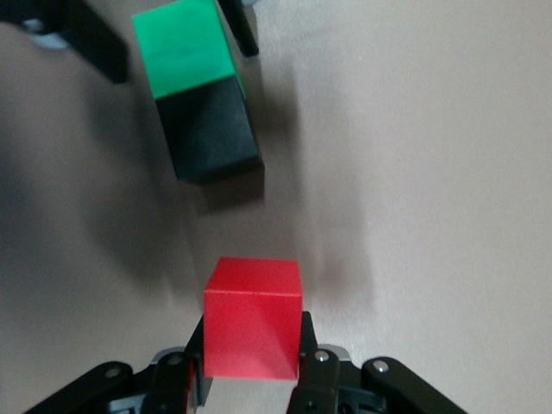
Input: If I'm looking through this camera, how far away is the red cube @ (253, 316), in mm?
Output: Estimated at 118 mm.
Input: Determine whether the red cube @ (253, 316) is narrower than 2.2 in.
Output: Yes.
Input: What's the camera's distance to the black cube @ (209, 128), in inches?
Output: It's about 5.2 in away.
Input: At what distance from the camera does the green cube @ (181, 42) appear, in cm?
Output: 13.0 cm.
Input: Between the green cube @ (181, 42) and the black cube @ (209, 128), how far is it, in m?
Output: Somewhere around 0.035 m.
